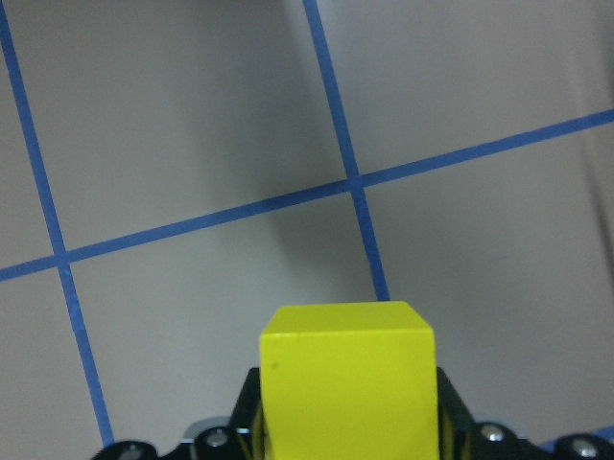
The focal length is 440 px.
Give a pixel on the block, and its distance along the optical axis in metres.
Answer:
[345,379], 0.125 metres

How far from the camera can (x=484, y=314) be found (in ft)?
1.138

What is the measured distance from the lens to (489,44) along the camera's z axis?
346 millimetres

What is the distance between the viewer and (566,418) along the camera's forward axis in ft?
1.136

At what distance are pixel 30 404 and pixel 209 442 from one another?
12.79 inches

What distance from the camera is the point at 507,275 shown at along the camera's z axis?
0.346 metres

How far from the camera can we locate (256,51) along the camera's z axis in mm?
349

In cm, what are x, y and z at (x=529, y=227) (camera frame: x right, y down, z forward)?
(17.1, -0.3, 34.6)

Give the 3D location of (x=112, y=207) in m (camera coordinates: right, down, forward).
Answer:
(-0.155, -0.019, 0.350)

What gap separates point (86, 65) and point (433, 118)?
0.904 feet

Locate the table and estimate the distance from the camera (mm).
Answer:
(192,144), 350 mm

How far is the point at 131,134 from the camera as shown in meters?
0.350

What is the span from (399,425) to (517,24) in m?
0.338

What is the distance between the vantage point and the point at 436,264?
13.67 inches

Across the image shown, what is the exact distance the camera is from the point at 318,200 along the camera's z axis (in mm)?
348

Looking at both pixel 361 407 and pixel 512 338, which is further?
pixel 512 338

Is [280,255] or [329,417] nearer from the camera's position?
[329,417]

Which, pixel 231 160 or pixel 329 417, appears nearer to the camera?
pixel 329 417

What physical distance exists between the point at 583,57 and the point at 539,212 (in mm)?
126
